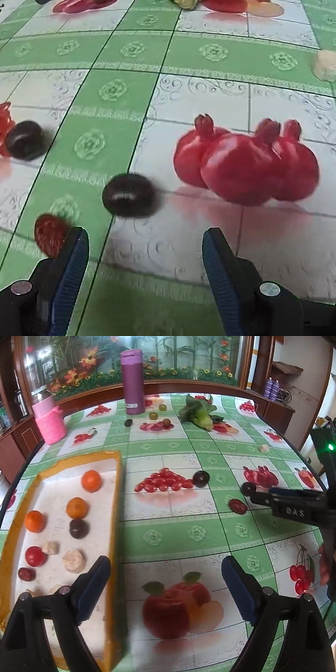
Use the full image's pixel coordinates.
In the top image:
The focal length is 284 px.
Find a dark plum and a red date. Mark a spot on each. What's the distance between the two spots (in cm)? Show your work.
Dark plum: at (129, 195), depth ≈ 13.7 cm
Red date: at (50, 234), depth ≈ 13.7 cm
Offset across the image ≈ 4.6 cm
Depth offset = 13.7 − 13.7 = 0.0 cm
Straight-line distance = √(offset across the image² + depth offset²) = √(4.6² + 0.0²) = 4.6 cm
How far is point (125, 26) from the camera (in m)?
0.253
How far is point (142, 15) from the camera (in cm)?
26.1
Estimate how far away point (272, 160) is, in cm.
15.2
